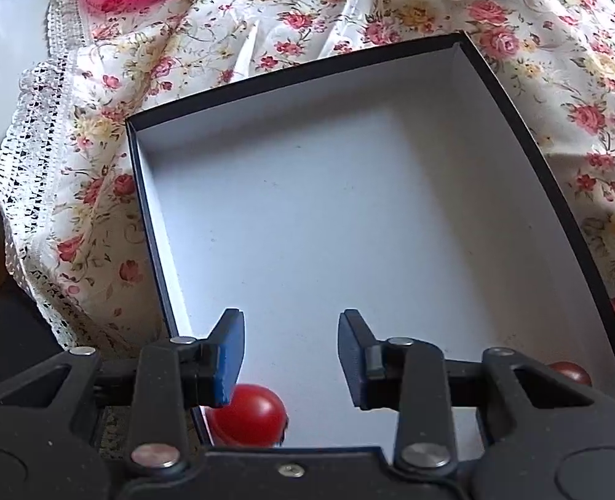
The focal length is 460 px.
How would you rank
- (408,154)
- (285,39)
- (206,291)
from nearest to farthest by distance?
(206,291) → (408,154) → (285,39)

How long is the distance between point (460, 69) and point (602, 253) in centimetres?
14.2

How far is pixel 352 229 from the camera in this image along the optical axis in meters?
0.252

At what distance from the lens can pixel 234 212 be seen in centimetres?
25.5

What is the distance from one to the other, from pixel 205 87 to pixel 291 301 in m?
0.155

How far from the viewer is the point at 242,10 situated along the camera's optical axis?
12.71 inches

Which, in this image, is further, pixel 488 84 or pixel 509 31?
pixel 509 31

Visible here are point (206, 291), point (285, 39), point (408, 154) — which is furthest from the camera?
point (285, 39)

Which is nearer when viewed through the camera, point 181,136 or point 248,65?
point 181,136

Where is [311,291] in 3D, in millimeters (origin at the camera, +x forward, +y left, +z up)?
(241, -2, -22)

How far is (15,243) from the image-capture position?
250 millimetres

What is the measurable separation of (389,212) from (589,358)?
14.4 centimetres

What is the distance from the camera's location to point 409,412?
75 millimetres

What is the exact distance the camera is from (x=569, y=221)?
0.218 metres

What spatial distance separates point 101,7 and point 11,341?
0.400m

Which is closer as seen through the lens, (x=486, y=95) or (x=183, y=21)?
(x=486, y=95)

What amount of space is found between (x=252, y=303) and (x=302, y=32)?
19.7 centimetres

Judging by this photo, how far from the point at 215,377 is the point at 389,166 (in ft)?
0.636

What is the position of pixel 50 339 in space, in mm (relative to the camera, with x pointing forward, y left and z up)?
(221, 140, -52)

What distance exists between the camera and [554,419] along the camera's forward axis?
0.065 m

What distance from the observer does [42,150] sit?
0.306 meters

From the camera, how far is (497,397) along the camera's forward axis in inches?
3.16

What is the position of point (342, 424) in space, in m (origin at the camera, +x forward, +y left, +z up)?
(0.221, -0.018, -0.088)
